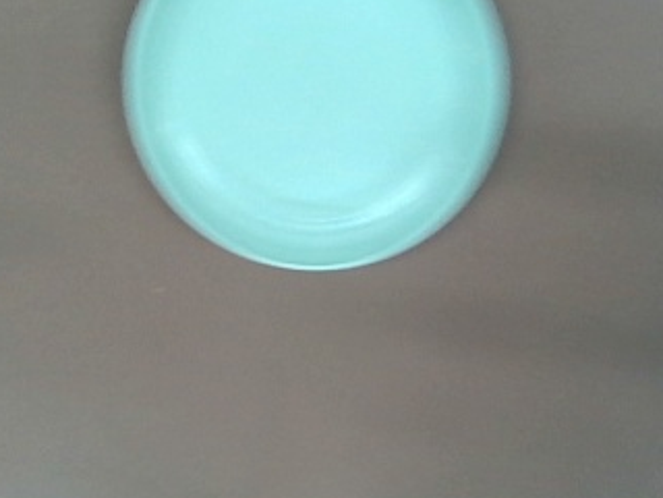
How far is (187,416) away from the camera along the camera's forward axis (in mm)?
545

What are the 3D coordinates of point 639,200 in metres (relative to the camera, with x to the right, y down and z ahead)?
(0.179, -0.028, 0.474)

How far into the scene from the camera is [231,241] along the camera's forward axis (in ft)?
1.548

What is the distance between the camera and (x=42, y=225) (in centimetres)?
49.4

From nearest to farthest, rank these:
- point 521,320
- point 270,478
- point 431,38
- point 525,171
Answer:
point 431,38 → point 525,171 → point 521,320 → point 270,478

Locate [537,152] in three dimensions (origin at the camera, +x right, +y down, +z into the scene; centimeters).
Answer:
(11.8, -5.4, 46.6)

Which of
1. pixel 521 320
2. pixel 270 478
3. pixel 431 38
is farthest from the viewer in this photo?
pixel 270 478

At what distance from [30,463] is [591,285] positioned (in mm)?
408

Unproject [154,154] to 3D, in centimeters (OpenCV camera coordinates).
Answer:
(-10.0, -5.2, 45.2)

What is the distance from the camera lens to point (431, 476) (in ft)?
1.827

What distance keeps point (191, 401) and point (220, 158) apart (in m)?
0.176

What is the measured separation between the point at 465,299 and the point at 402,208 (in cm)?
7.7

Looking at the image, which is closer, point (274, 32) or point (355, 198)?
point (274, 32)

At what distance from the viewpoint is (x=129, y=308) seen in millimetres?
514

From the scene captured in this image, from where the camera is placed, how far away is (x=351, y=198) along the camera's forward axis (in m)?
0.473

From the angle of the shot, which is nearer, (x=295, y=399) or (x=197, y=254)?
(x=197, y=254)

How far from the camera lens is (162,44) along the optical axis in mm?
433

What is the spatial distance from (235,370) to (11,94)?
0.219 meters

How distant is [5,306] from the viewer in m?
0.517

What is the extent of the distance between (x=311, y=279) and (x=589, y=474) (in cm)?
24.0

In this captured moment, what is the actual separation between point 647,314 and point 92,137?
35.5cm

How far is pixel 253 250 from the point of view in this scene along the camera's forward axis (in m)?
0.474

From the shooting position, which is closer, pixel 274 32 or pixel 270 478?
pixel 274 32
